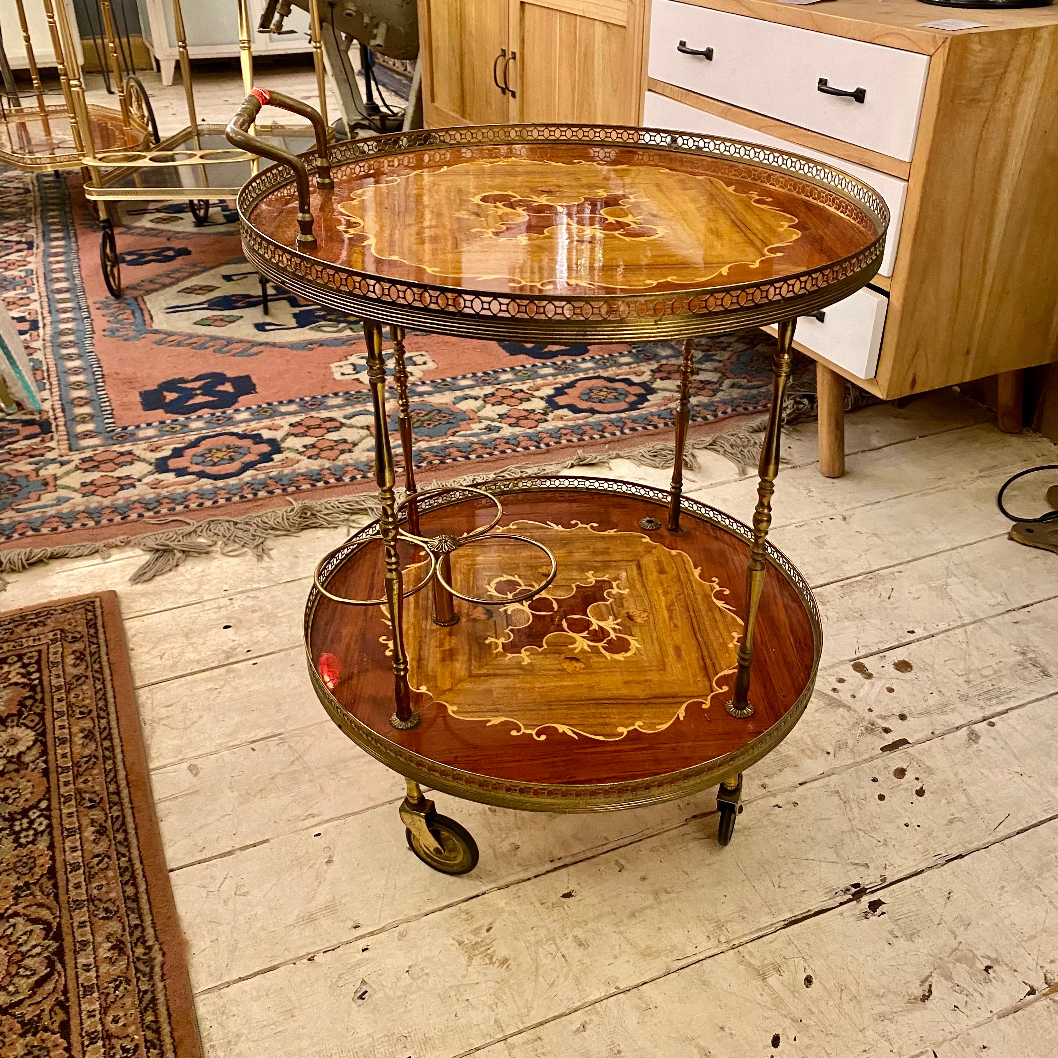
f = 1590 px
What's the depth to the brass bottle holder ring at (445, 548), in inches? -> Around 66.7 inches.
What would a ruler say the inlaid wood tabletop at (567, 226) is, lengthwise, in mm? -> About 598 millimeters.
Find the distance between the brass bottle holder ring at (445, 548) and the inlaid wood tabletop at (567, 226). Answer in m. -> I get 0.383 meters.
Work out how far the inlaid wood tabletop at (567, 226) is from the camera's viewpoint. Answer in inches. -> Its depth is about 59.0 inches.
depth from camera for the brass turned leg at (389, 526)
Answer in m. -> It's 1.440 meters away.
